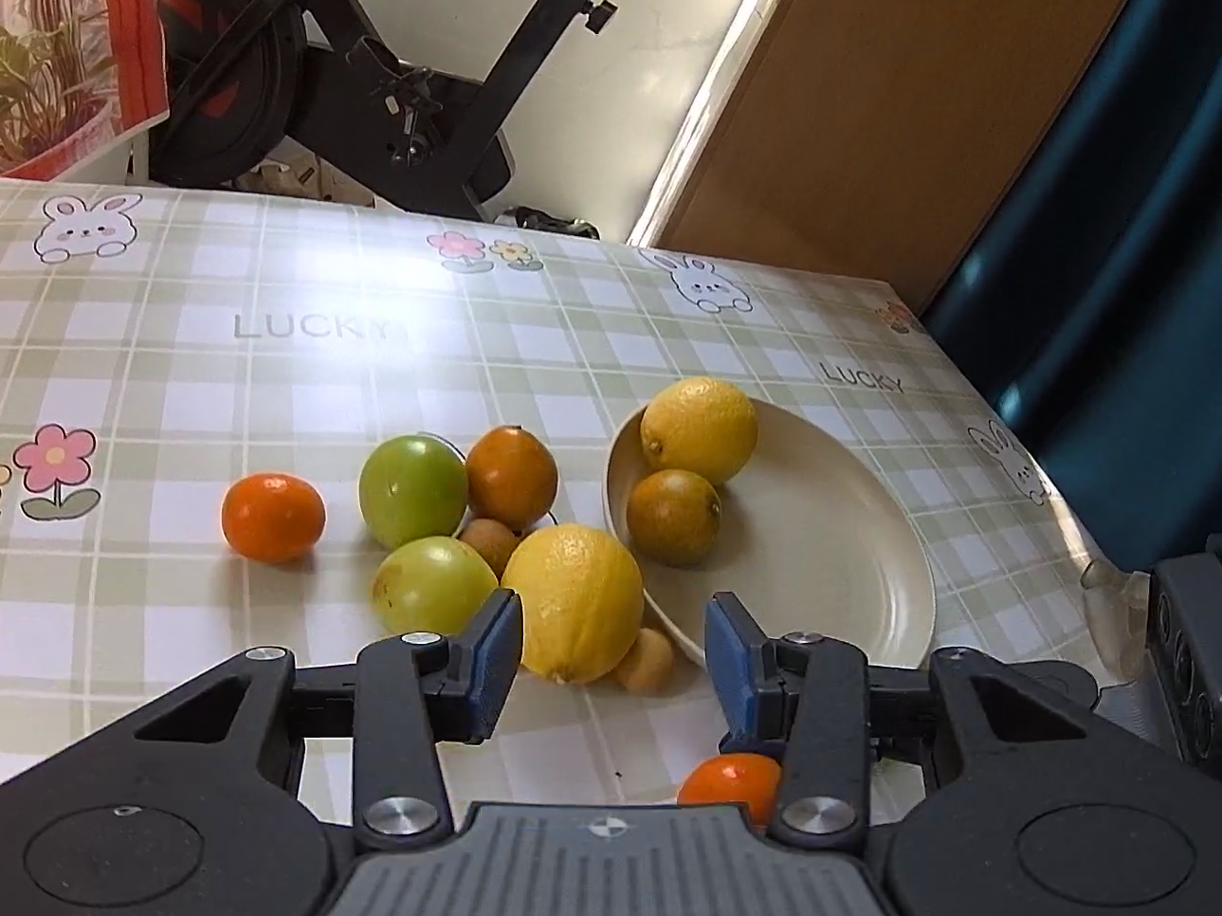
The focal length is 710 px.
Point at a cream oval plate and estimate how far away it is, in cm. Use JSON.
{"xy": [815, 545], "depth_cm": 37.8}
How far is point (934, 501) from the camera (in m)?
0.462
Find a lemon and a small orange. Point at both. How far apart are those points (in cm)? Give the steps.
Lemon: pixel (574, 576), depth ~ 24.8 cm
Small orange: pixel (273, 516), depth ~ 24.2 cm
Difference in the image plane ~ 11.4 cm
Depth difference = 24.8 - 24.2 = 0.6 cm
Straight-line distance = sqrt(difference in the image plane**2 + depth difference**2) = sqrt(11.4**2 + 0.6**2) = 11.4 cm
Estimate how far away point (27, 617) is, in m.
0.192
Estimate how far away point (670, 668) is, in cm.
27.4
